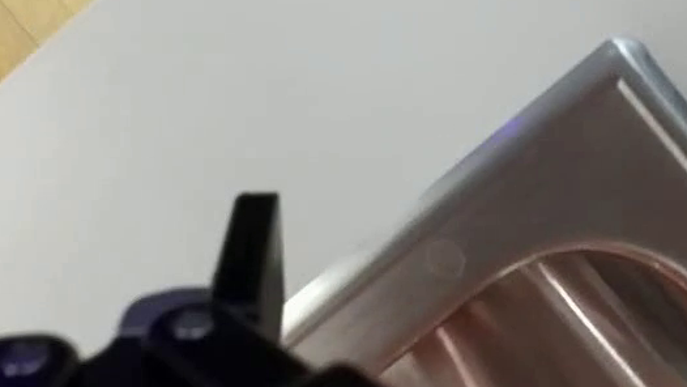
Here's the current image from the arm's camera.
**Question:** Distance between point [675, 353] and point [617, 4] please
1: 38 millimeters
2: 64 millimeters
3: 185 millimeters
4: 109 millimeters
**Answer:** 4

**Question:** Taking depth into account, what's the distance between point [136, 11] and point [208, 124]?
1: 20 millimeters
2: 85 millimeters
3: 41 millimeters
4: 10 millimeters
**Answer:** 3

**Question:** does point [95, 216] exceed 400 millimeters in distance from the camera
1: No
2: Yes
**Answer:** 1

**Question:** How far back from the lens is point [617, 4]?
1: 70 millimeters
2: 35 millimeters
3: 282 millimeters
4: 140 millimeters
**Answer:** 3

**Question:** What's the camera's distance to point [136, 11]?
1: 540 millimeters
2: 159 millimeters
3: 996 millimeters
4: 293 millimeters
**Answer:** 4

